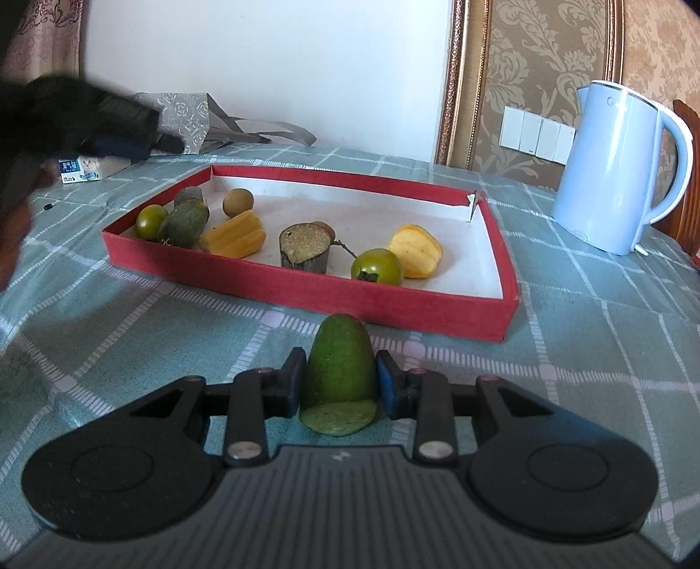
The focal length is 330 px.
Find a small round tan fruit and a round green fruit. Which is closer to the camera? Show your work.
Small round tan fruit: at (239, 200), depth ≈ 29.9 cm
Round green fruit: at (377, 265), depth ≈ 20.4 cm
Comparison: 20.4 < 29.9
Answer: round green fruit
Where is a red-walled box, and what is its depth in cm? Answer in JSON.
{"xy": [470, 297], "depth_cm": 17.5}
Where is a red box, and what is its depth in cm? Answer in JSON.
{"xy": [402, 307], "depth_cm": 18.6}
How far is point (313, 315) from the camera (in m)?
0.205
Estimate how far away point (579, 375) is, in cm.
16.7
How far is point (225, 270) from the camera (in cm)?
19.8
